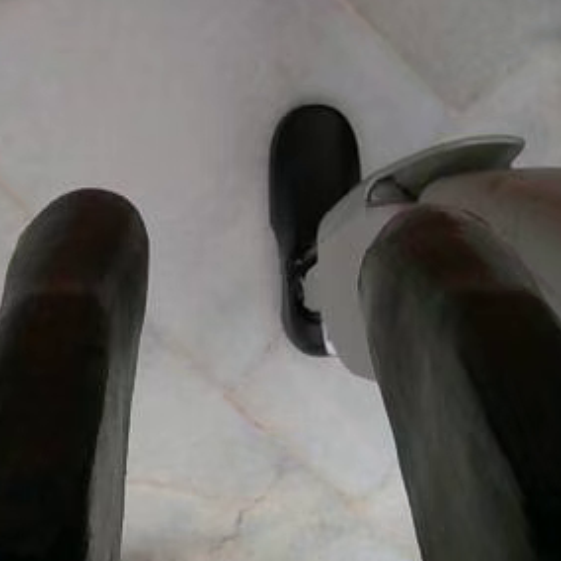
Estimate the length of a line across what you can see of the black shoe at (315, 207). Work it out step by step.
Real size: about 19.8 cm
Edge pixels: (315, 105), (315, 354)
Size in the image = 354 - 105 = 249 px
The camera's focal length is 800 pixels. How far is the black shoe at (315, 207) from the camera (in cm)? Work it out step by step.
Depth = focal length * real size / size in the image = 800 * 19.8 / 249 = 63.6 cm
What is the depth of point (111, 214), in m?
0.104
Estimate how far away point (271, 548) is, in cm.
68.9
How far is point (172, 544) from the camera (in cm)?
69.3
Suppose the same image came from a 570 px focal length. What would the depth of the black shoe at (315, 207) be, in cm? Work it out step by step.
Depth = focal length * real size / size in the image = 570 * 19.8 / 249 = 45.3 cm
